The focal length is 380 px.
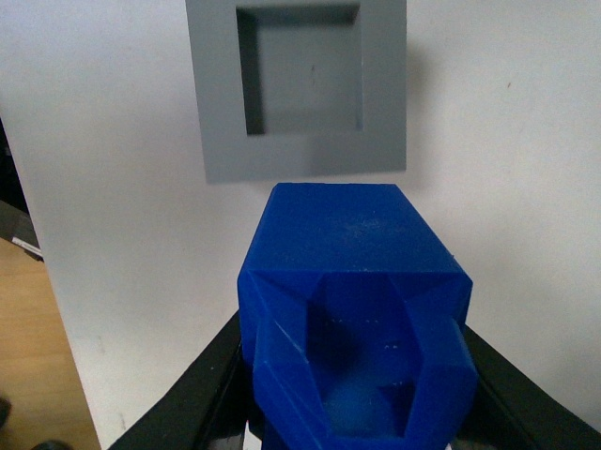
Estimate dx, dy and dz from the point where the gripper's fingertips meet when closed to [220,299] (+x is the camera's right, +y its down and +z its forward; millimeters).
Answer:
(-63, 26, 156)

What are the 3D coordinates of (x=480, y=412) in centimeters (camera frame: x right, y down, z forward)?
(3.4, 3.5, 7.1)

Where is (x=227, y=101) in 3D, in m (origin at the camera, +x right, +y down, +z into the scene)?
(-0.030, -0.053, 0.154)

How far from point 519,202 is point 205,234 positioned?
222mm

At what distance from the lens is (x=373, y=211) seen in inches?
4.00

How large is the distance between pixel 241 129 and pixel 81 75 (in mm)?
134

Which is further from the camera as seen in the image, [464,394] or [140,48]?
[140,48]

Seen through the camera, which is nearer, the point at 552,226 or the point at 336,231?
the point at 336,231

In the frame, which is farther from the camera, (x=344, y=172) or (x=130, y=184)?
(x=130, y=184)

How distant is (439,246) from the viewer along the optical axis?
83mm

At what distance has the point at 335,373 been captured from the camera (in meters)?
0.07

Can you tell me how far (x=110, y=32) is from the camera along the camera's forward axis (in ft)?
0.72

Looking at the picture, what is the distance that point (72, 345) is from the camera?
25.5cm

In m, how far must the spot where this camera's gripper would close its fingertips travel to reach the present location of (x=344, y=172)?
0.08

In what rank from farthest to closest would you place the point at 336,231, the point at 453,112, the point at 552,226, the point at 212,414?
1. the point at 552,226
2. the point at 453,112
3. the point at 336,231
4. the point at 212,414

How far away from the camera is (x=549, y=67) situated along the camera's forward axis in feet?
0.81

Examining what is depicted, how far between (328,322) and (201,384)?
2.6 cm

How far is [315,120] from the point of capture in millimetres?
163

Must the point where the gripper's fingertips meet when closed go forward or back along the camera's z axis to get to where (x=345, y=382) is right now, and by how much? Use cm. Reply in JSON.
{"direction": "back", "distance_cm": 3.1}

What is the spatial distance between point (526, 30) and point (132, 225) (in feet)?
0.94

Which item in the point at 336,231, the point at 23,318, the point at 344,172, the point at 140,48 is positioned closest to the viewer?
the point at 336,231

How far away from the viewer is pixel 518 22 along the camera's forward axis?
9.45 inches

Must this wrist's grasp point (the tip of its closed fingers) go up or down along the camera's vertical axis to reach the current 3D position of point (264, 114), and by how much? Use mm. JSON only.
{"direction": "up", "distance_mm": 72}

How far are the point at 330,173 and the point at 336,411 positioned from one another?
4.51 inches

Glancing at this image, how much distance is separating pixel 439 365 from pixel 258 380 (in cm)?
3.1

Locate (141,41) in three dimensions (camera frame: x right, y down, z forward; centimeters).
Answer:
(-9.5, -11.2, 22.1)

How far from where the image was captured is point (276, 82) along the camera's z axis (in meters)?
0.16
